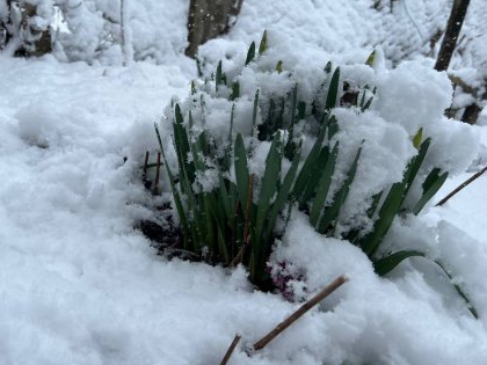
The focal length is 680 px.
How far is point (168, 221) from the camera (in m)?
0.872
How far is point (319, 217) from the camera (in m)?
0.788
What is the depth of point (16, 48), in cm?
154.7
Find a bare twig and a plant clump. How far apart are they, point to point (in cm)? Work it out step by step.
Bare twig: pixel (123, 19), depth ≈ 172.8 cm
Plant clump: pixel (281, 168), depth ≈ 78.0 cm
Gap across the image ≈ 42.2 cm
Depth gap = 172.8 - 78.0 = 94.8 cm
Distance = √(gap across the image² + depth gap²) = √(42.2² + 94.8²) = 103.8 cm
